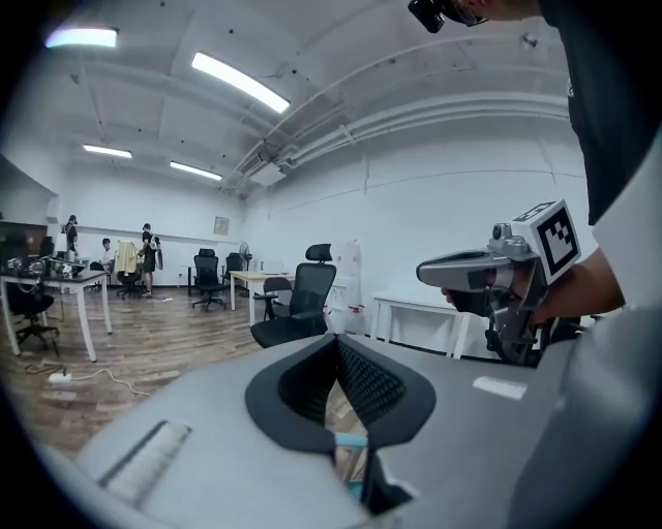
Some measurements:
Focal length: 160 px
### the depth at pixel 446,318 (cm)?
Pixel 446,318 lies at roughly 143.5 cm from the camera.

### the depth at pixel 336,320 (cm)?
Pixel 336,320 lies at roughly 195.9 cm from the camera.

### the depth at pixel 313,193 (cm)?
Pixel 313,193 lies at roughly 269.9 cm from the camera.

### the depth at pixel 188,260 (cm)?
Pixel 188,260 lies at roughly 345.9 cm from the camera.

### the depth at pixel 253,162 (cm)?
Pixel 253,162 lies at roughly 254.9 cm from the camera.

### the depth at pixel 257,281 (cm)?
Pixel 257,281 lies at roughly 211.5 cm from the camera.

